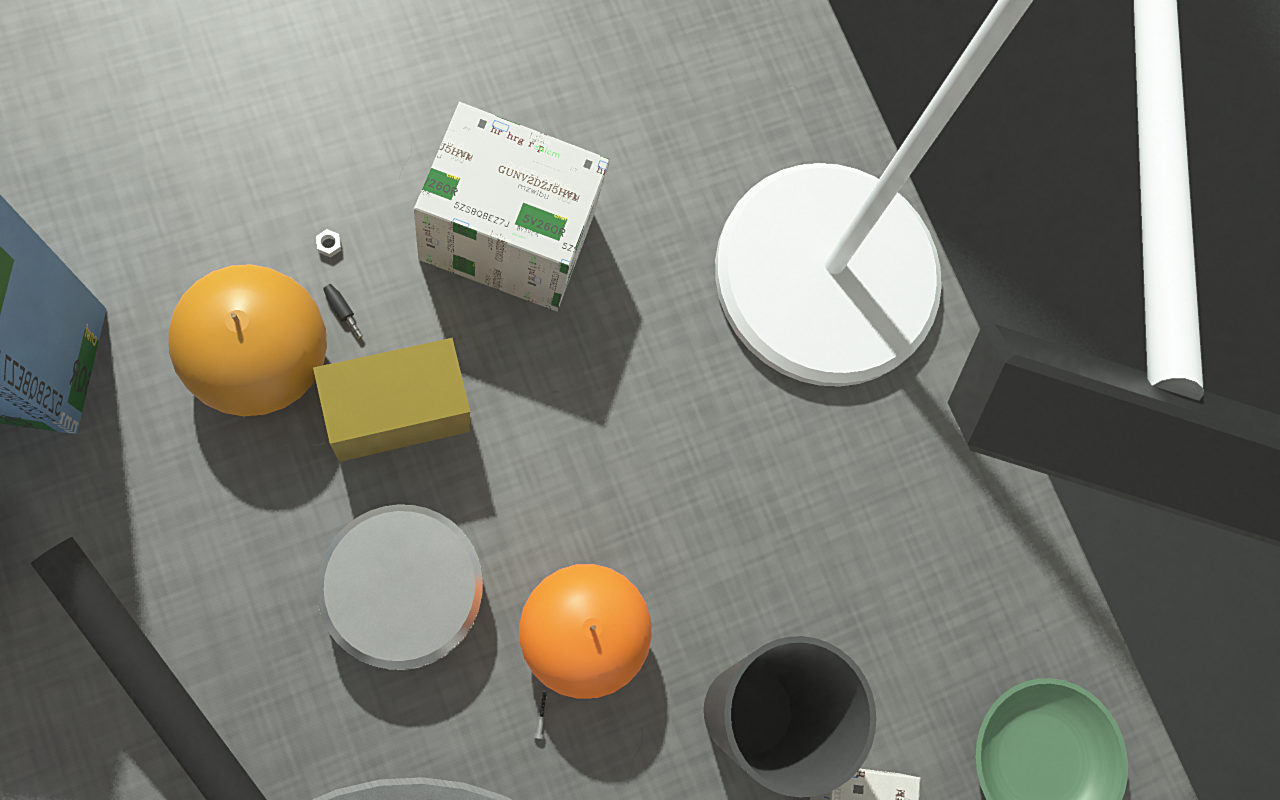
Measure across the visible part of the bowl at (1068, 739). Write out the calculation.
Real size ~ 8.3 cm
Opposite edges: (978, 739), (1122, 739)
Apparent size = 1122 - 978 = 144 px
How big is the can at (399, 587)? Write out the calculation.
Real size ~ 8.4 cm
Opposite edges: (317, 587), (482, 587)
Apparent size = 482 - 317 = 165 px
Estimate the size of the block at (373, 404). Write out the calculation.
Real size ~ 7.2 cm
Opposite edges: (324, 415), (463, 384)
Apparent size = sqrt((463 - 324)**2 + (415 - 384)**2) = 142 px
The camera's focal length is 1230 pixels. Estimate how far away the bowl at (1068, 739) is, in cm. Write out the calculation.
Depth = focal length * real size / apparent size = 1230 * 8.3 / 144 = 70.9 cm
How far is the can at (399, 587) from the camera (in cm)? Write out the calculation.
Depth = focal length * real size / apparent size = 1230 * 8.4 / 165 = 62.6 cm
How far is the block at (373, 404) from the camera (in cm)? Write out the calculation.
Depth = focal length * real size / apparent size = 1230 * 7.2 / 142 = 62.4 cm
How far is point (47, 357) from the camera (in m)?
0.604
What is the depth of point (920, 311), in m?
0.732
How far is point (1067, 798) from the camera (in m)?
0.693
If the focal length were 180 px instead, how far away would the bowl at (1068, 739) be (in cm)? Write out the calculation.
Depth = focal length * real size / apparent size = 180 * 8.3 / 144 = 10.4 cm
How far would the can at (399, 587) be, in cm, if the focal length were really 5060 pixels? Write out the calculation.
Depth = focal length * real size / apparent size = 5060 * 8.4 / 165 = 257.6 cm
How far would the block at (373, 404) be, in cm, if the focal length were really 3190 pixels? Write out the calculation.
Depth = focal length * real size / apparent size = 3190 * 7.2 / 142 = 161.7 cm
